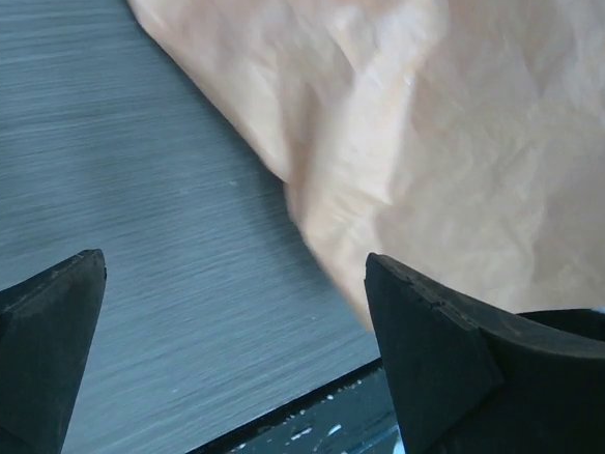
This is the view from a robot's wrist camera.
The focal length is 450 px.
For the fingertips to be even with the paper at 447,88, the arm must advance 19.9 cm.
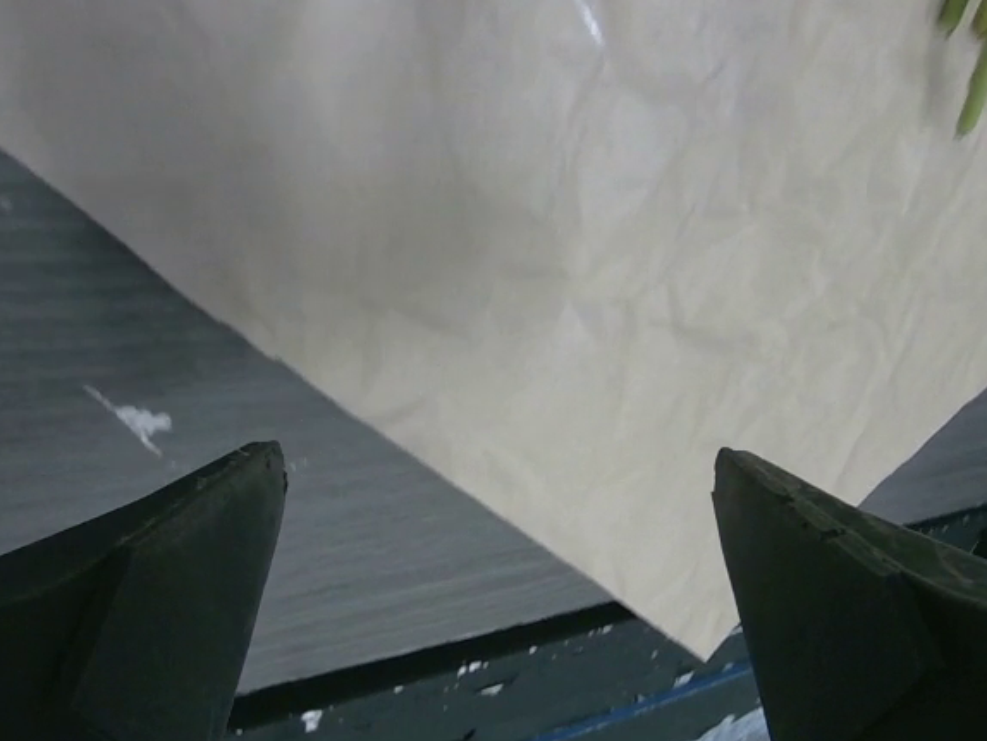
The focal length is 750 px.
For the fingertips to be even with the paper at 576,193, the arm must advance 6.7 cm.
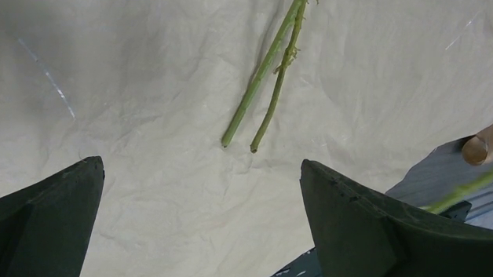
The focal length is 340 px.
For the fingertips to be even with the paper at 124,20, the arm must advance 7.0 cm.
